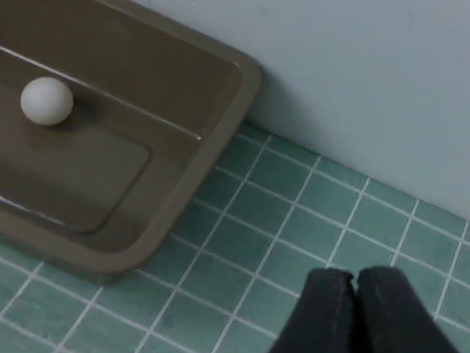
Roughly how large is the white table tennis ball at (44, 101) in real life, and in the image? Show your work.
Real span ≈ 4.1 cm
Endpoints: (20, 101), (72, 101)
Apparent span = 72 - 20 = 52 px
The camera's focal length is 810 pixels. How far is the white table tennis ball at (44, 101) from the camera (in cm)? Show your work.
Distance from the camera = focal length × real span / apparent span = 810 × 4.1 / 52 = 63.9 cm
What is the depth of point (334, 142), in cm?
73.0
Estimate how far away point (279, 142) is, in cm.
74.2
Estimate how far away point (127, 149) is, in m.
0.693
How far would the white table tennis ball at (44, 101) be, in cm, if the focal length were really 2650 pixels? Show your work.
Distance from the camera = focal length × real span / apparent span = 2650 × 4.1 / 52 = 208.9 cm
